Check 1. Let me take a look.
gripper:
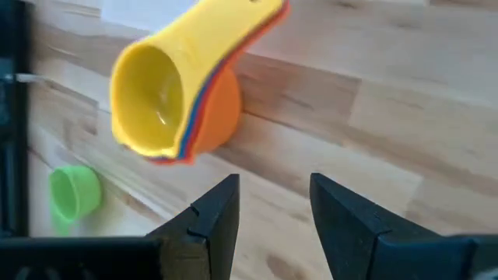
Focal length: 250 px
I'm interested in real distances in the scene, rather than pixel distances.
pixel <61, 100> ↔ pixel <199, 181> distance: 249 mm
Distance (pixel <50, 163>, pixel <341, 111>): 421 mm
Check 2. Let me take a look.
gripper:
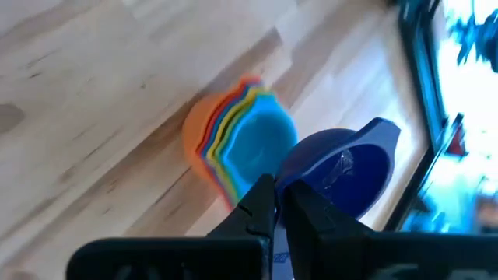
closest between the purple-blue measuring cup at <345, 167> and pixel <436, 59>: the purple-blue measuring cup at <345, 167>
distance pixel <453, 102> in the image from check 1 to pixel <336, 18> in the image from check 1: 81 mm
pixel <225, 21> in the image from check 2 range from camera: 223 mm
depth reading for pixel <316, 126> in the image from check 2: 313 mm
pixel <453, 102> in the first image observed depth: 134 mm
